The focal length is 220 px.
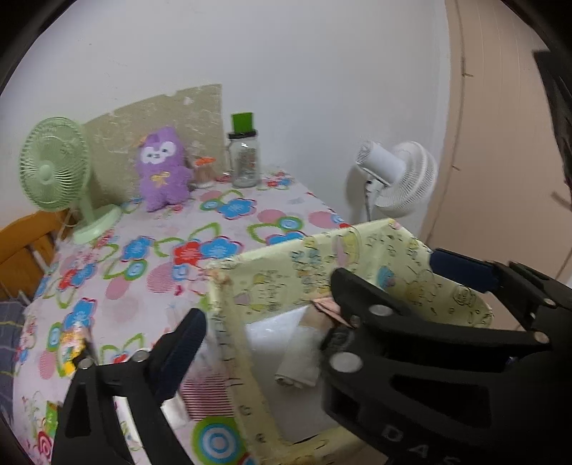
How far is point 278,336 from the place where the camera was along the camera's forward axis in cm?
21.3

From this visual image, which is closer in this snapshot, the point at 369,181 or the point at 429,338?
the point at 429,338

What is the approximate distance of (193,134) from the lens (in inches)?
20.40

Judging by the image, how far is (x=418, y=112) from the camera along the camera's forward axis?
71.9 cm

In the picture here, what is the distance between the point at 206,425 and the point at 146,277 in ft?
0.786

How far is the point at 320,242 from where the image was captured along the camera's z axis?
0.197m

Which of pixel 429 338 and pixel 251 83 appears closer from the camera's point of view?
pixel 429 338

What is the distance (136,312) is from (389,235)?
0.333m

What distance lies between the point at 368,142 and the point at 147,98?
26.69 inches

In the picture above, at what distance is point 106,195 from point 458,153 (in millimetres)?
1455

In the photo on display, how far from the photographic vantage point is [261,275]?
0.189m

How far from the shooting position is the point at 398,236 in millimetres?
211

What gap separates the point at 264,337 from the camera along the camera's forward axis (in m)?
0.212

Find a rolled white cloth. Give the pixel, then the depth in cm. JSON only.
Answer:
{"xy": [296, 364], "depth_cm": 17.7}

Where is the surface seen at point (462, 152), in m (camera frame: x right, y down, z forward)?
(0.849, -0.477, 0.739)

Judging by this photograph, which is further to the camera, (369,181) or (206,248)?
(369,181)

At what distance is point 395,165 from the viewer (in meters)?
0.615

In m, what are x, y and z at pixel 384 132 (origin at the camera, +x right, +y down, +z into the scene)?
(0.386, -0.476, 0.737)
